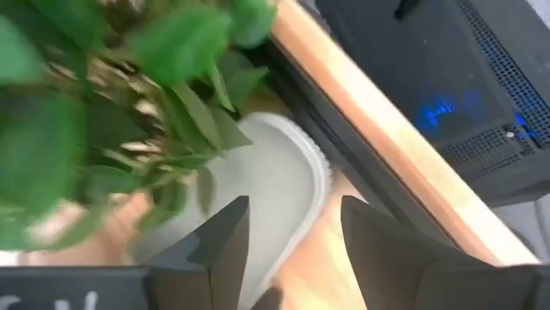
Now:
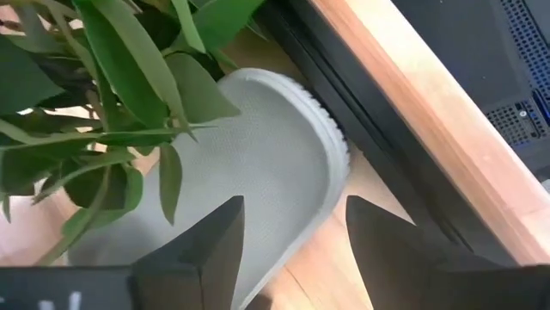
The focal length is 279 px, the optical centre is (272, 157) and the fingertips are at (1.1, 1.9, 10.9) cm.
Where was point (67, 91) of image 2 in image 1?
[147, 134]
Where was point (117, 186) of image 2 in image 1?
[171, 196]
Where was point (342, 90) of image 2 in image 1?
[325, 127]
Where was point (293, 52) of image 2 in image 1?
[288, 100]
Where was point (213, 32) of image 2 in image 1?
[235, 94]
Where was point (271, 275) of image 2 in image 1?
[275, 268]
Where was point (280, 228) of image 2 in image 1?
[282, 226]
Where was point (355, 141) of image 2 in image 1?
[335, 161]
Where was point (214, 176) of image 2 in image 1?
[236, 187]
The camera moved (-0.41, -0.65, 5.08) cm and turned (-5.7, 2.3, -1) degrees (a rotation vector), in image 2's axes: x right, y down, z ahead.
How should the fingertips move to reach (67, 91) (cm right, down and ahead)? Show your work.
In image 1: (147, 134)
Lens distortion: small
Without the rotation = (147, 134) rotated by (5.7, -2.3, 1) degrees = (132, 103)
Disparity in x = 132 - 67 = 65 px
Pixels from centre = 132 - 272 = -140 px
Depth = (focal length × move right - pixels from centre × move ahead) / disparity = (279 × (-0.41) - (-140) × 5.08) / 65 = (-114.39 - (-711.2)) / 65 = 596.81 / 65 = 9.2 cm
Right of the camera = (x - centre x) × depth / focal length = (67 - 272) × 9.2 / 279 = -6.8 cm
Down from the camera = (y - centre y) × depth / focal length = (91 - 157) × 9.2 / 279 = -2.2 cm
From the fingertips = (right, down, depth) - fingertips = (-6.8, -2.2, 9.2) - (1.1, 1.9, 10.9) = (-7.9, -4.1, -1.7) cm
If I closed now, would that point be between the fingertips? no
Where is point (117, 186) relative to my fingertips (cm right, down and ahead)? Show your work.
In image 1: (171, 196)
Lens distortion: small
Without the rotation = (171, 196) rotated by (5.7, -2.3, 1) degrees = (159, 167)
Disparity in x = 159 - 117 = 42 px
Pixels from centre = 159 - 272 = -113 px
Depth = (focal length × move right - pixels from centre × move ahead) / disparity = (279 × (-0.41) - (-113) × 5.08) / 42 = (-114.39 - (-574.04)) / 42 = 459.65 / 42 = 10.9 cm
Right of the camera = (x - centre x) × depth / focal length = (117 - 272) × 10.9 / 279 = -6.1 cm
Down from the camera = (y - centre y) × depth / focal length = (186 - 157) × 10.9 / 279 = 1.1 cm
From the fingertips = (right, down, depth) - fingertips = (-6.1, 1.1, 10.9) - (1.1, 1.9, 10.9) = (-7.2, -0.8, 0.0) cm
If I closed now, would that point be between the fingertips? no
